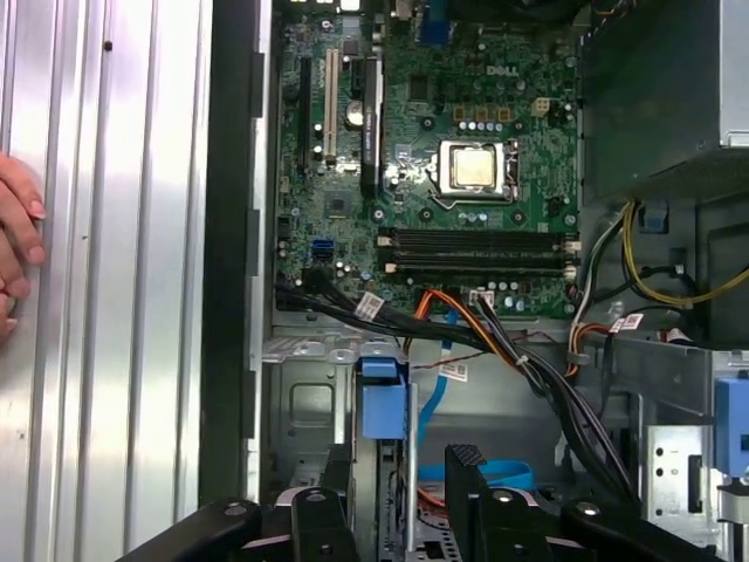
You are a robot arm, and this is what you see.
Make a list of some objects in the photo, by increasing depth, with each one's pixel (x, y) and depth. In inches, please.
1. black cable bundle: [574, 411]; 11.5 in
2. black cable bundle: [389, 321]; 12.2 in
3. yellow cable: [630, 216]; 14.5 in
4. green motherboard: [409, 163]; 15.0 in

